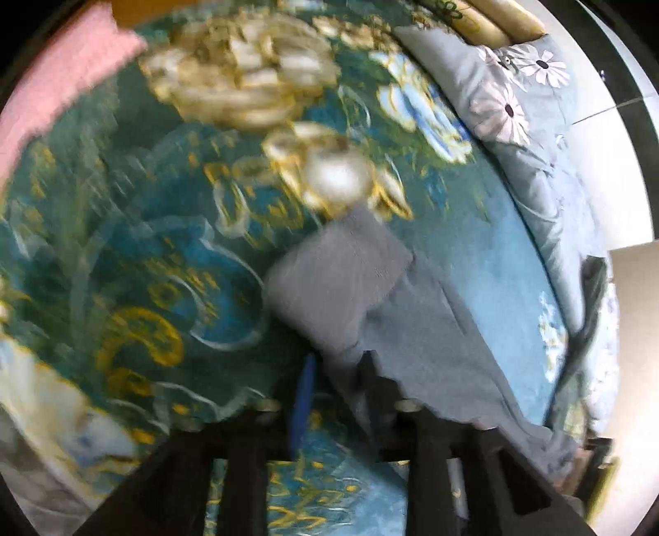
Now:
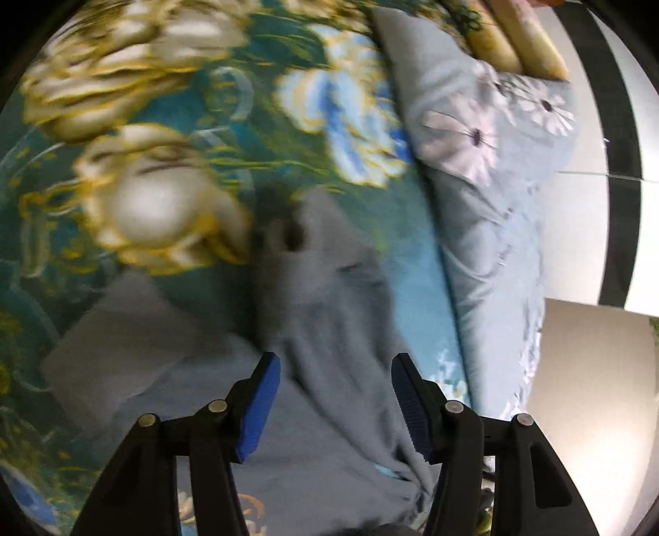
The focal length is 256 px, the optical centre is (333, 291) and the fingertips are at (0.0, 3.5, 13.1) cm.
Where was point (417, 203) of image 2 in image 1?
[488, 171]
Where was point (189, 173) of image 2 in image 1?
[356, 156]
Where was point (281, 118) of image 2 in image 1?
[391, 121]
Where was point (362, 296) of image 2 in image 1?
[484, 239]
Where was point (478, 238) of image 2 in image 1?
[540, 186]
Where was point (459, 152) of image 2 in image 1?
[504, 124]
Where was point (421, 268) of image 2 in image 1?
[508, 218]
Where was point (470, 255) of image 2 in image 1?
[538, 201]
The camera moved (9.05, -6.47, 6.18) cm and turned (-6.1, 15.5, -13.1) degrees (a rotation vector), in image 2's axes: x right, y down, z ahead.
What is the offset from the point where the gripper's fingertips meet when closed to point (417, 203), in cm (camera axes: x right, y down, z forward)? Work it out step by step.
In image 1: (488, 171)
Lens distortion: too large to triangulate
Estimated depth ≈ 29.2 cm
Right of the camera ≈ 10.3 cm
Down from the camera ≈ -10.9 cm
Offset = (right, down, depth) - fingertips = (10.3, -10.9, 29.2) - (0.0, 3.5, 13.1) = (10.3, -14.4, 16.1) cm
Between the fingers? no
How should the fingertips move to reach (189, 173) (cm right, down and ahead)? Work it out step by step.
In image 1: (356, 156)
Lens distortion: too large to triangulate
Estimated depth ≈ 13.7 cm
Right of the camera ≈ -9.7 cm
Down from the camera ≈ -7.9 cm
Offset = (right, down, depth) - fingertips = (-9.7, -7.9, 13.7) - (0.0, 3.5, 13.1) = (-9.7, -11.4, 0.6) cm
Between the fingers? no
